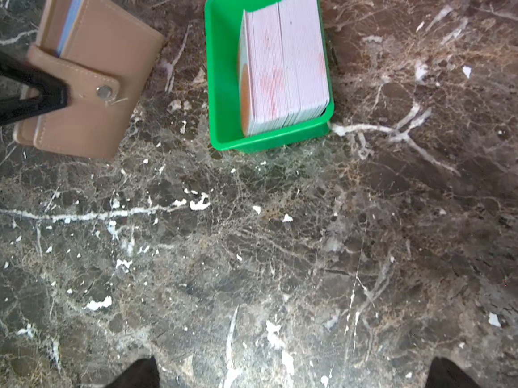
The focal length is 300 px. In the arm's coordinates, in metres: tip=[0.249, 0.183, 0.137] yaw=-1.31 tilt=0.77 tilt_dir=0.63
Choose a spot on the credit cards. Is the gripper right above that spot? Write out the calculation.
Credit cards: pixel (286, 59)
Where the gripper would land: (350, 322)
Error right in the picture ~ -0.031 m
Error up in the picture ~ 0.168 m
Picture right, in the arm's axes = (cos(yaw), sin(yaw)) = (cos(-1.31), sin(-1.31)) = (0.258, -0.966)
Picture up, in the arm's axes = (-sin(yaw), cos(yaw)) = (0.966, 0.258)
Move = error right * picture right + error up * picture up = -0.031 * (0.258, -0.966) + 0.168 * (0.966, 0.258) = (0.154, 0.073) m
Goal = tip + move = (0.249, 0.183) + (0.154, 0.073) = (0.403, 0.256) m
Distance to move = sqrt(0.154**2 + 0.073**2) = 0.170 m
Lined up (within 0.02 m)? 0.170 >= 0.02, so no
